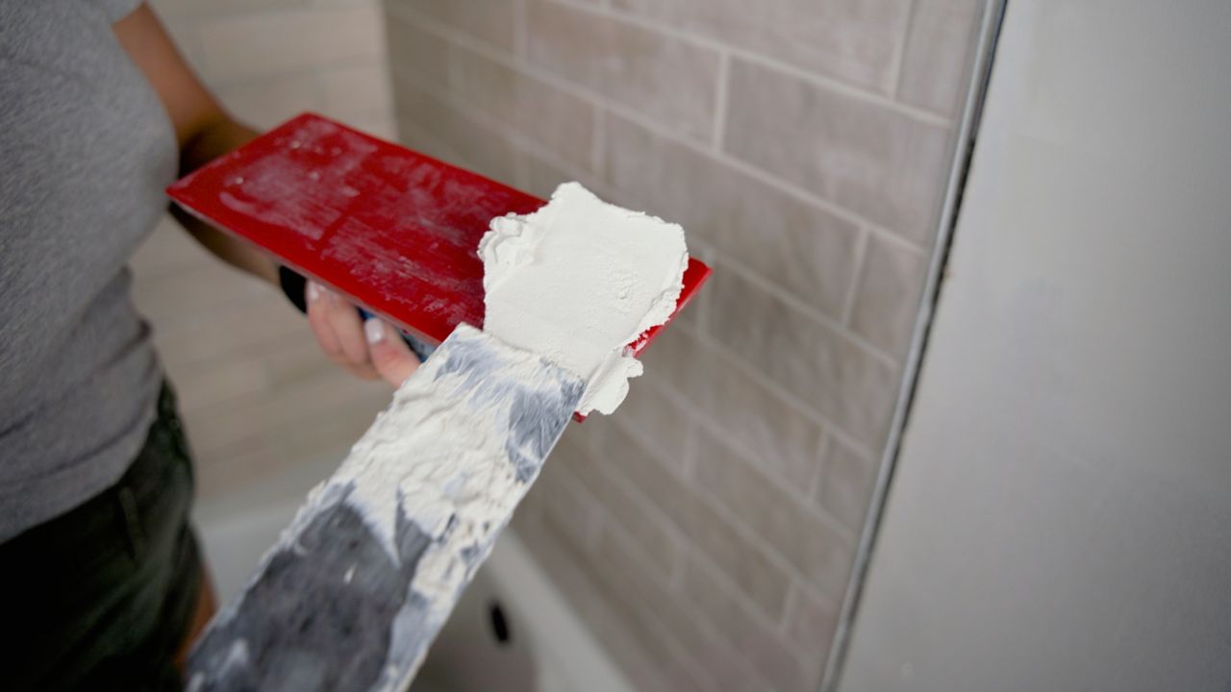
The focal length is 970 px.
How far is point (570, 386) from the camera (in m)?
0.41
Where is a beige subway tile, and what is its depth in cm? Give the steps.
Position in the image: (735, 213)
Opposite edges: (607, 139), (851, 280)
Span in the image = sqrt((851 - 607)^2 + (280 - 139)^2) = 282 px
Real span: about 18.2 cm
Distance = focal length * real span / span in the image = 970 * 18.2 / 282 = 62.6 cm
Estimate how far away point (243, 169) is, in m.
0.52
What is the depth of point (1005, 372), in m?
0.50
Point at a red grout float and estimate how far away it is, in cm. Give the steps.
Position in the image: (370, 220)
Opposite edges: (186, 176), (677, 309)
Span in the image = sqrt((677 - 186)^2 + (309 - 176)^2) = 509 px
Real span: about 26.2 cm
Distance = focal length * real span / span in the image = 970 * 26.2 / 509 = 49.9 cm
